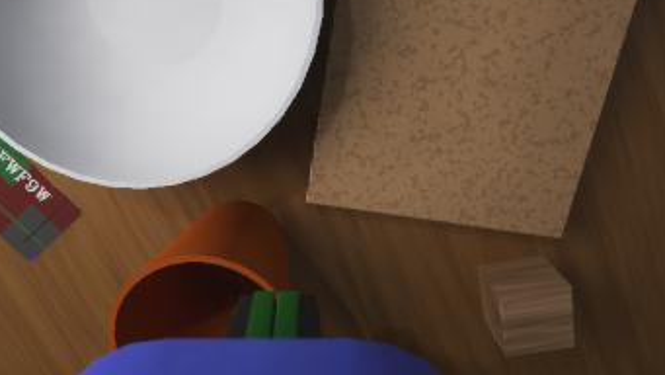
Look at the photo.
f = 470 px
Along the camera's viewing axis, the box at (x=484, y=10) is 24.3 cm out.
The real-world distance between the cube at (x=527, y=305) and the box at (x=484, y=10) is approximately 16.3 cm.
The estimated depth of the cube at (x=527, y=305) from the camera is 27.8 cm.
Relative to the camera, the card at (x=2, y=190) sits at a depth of 28.9 cm.
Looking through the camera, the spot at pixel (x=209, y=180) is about 29.1 cm away.
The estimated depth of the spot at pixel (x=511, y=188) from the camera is 27.5 cm.
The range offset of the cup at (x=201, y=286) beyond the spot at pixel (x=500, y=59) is 4.1 cm.
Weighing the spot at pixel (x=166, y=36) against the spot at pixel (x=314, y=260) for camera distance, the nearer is the spot at pixel (x=166, y=36).
